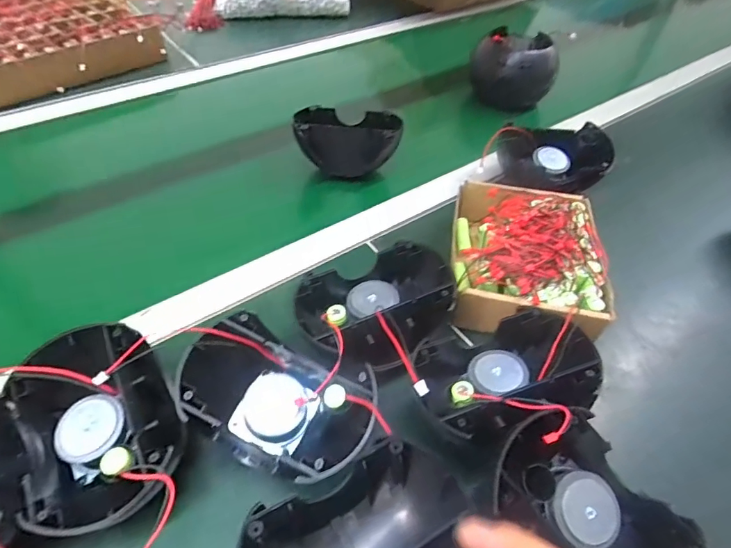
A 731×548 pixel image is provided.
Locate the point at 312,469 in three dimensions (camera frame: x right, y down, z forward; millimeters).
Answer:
(-33, 122, 286)

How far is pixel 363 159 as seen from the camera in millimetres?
553

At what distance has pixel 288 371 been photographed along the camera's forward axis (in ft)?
1.131

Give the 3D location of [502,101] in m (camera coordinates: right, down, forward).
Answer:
(0.227, -0.285, 0.753)

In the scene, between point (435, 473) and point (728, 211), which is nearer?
point (435, 473)

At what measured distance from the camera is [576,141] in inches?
21.53

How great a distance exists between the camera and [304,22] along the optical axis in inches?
37.17

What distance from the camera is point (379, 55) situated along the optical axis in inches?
39.57

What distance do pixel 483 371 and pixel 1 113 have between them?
2.397ft

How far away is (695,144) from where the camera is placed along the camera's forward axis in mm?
843

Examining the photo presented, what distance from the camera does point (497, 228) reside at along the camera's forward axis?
1.458 feet

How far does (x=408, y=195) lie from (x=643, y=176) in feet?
2.481

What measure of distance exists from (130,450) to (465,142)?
2.301 ft

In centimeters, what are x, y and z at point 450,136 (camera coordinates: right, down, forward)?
(15.5, -25.0, 83.2)

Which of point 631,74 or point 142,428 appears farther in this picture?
point 631,74

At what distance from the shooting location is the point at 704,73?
837mm

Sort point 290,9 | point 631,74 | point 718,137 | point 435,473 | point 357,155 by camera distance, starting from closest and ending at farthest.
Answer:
point 435,473, point 357,155, point 718,137, point 290,9, point 631,74

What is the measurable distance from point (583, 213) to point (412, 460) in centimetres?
32.2

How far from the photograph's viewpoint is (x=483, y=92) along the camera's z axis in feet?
2.505

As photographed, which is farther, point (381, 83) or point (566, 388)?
point (381, 83)

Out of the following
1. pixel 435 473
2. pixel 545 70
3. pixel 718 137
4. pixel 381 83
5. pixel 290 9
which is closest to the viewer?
pixel 435 473

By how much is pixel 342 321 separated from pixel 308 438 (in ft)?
0.292

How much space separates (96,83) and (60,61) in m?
0.050
